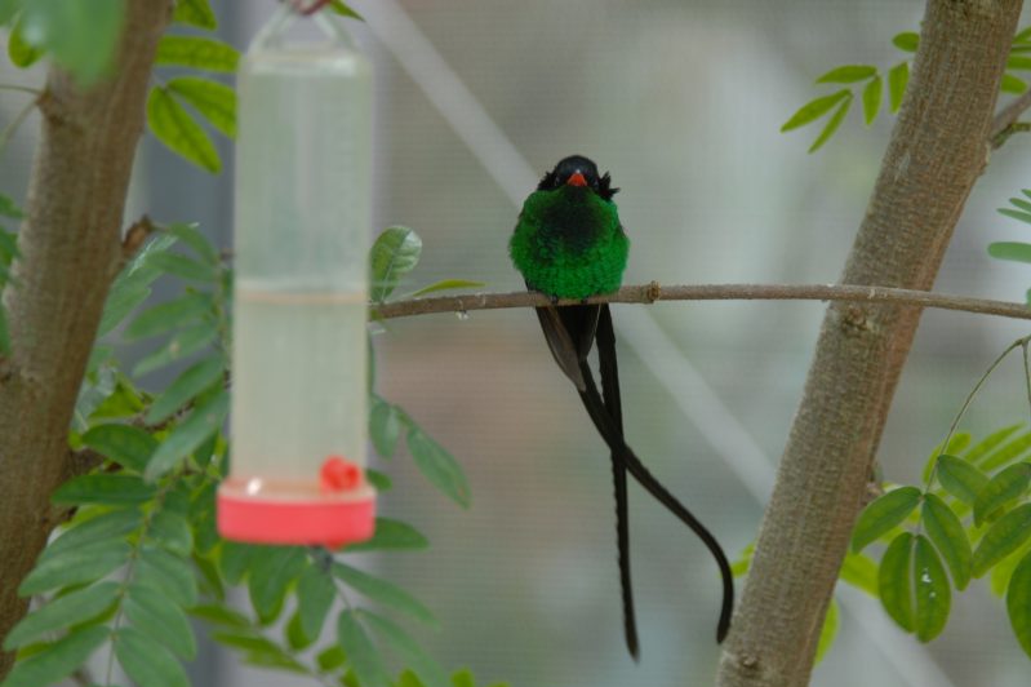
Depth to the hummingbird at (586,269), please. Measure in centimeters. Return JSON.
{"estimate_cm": 71.5}
